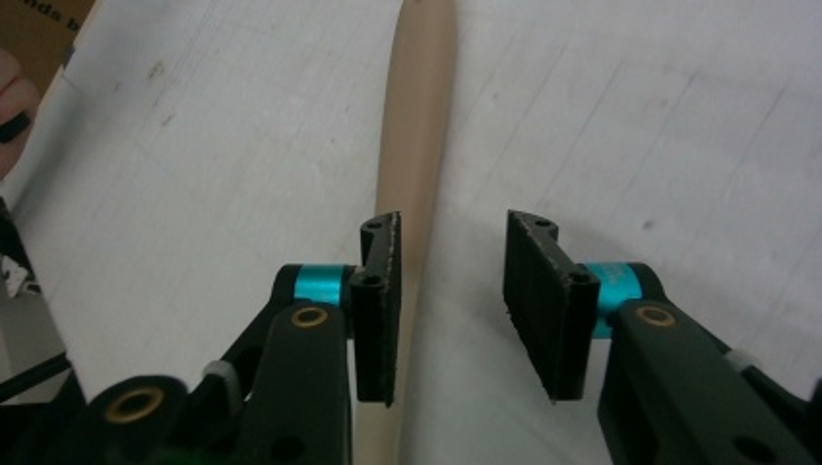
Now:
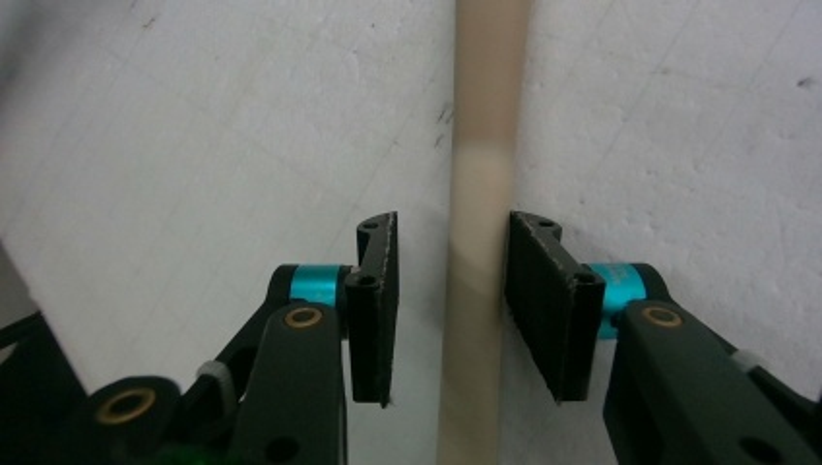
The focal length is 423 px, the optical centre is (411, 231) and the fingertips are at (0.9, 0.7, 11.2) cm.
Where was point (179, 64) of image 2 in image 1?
[187, 161]
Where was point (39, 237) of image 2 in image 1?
[76, 304]
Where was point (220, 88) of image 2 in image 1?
[216, 185]
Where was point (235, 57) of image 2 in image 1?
[229, 158]
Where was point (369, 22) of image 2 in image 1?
[329, 137]
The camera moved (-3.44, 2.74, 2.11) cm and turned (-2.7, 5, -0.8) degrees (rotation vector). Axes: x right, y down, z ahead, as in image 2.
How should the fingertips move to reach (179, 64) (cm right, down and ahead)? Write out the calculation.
In image 1: (187, 161)
Lens distortion: small
Corrected for the turn = (187, 161) rotated by (2.7, -5, 0.8) degrees = (136, 132)
Parallax in y = 132 - 64 = 68 px
Pixels from centre = 132 - 231 = -99 px
Depth = (focal length * move down - pixels from centre * move ahead) / parallax = (423 * 2.74 - (-99) * 2.11) / 68 = (1159.02 - (-208.89)) / 68 = 1367.91 / 68 = 20.1 cm
Right of the camera ~ -11.2 cm
Down from the camera ~ -8.0 cm
Offset = (right, down, depth) - fingertips = (-11.2, -8.0, 20.1) - (0.9, 0.7, 11.2) = (-12.1, -8.7, 8.9) cm
If I closed now, would that point be between the fingertips? no
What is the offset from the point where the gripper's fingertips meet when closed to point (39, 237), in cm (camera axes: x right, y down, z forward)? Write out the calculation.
In image 1: (76, 304)
Lens distortion: small
Corrected for the turn = (76, 304) rotated by (2.7, -5, 0.8) degrees = (13, 283)
Parallax in y = 283 - 237 = 46 px
Pixels from centre = 283 - 231 = 52 px
Depth = (focal length * move down - pixels from centre * move ahead) / parallax = (423 * 2.74 - 52 * 2.11) / 46 = (1159.02 - 109.72) / 46 = 1049.3 / 46 = 22.8 cm
Right of the camera ~ -20.3 cm
Down from the camera ~ 0.3 cm
Offset = (right, down, depth) - fingertips = (-20.3, 0.3, 22.8) - (0.9, 0.7, 11.2) = (-21.2, -0.4, 11.6) cm
If I closed now, would that point be between the fingertips? no
